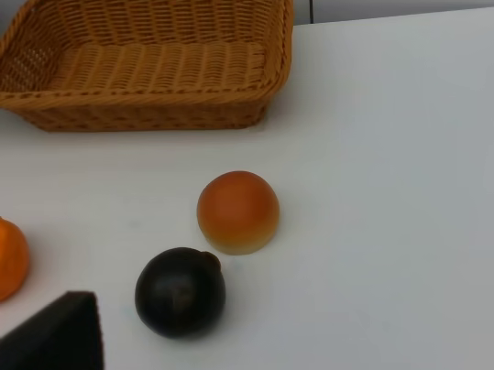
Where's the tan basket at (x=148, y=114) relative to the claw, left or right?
Left.

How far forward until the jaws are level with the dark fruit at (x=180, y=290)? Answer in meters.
~0.215 m.

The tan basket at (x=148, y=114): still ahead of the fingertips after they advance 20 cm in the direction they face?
Yes.

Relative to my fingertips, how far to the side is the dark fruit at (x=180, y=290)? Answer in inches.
Left by 2.8 in.

